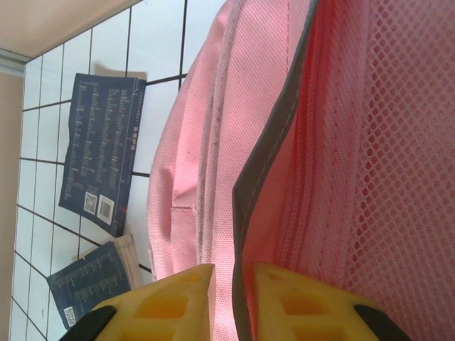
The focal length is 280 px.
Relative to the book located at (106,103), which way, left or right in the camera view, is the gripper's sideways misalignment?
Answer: right
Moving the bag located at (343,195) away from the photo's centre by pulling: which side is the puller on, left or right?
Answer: right
